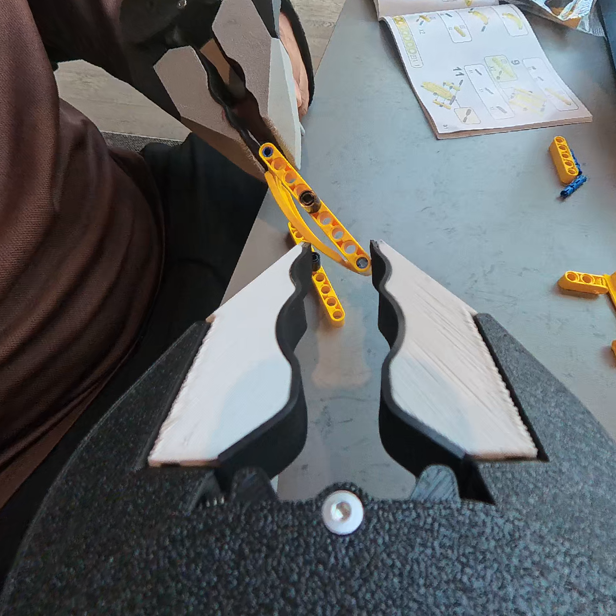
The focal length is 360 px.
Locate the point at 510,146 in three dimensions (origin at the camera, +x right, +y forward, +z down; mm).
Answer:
(149, 240, -119)

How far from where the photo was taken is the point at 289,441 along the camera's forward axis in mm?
75

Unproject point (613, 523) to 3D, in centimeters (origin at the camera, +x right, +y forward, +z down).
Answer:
(4.7, 5.2, 3.2)

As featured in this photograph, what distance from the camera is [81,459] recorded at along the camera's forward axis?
0.07 meters

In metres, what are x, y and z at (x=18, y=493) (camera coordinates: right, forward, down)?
(-0.178, 0.257, 0.114)

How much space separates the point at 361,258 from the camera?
14.3 cm

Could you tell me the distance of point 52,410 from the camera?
26.7 cm

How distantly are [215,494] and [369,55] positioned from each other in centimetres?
35.9

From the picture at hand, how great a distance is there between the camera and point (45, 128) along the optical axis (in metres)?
0.23

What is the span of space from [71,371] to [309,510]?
0.26m

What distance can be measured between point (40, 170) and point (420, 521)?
27.5 cm

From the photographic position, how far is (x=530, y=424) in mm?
66

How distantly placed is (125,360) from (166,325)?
3.8 centimetres

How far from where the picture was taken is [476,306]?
18.6 cm

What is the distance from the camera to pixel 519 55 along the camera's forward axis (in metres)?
0.28

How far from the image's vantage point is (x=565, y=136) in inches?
9.44
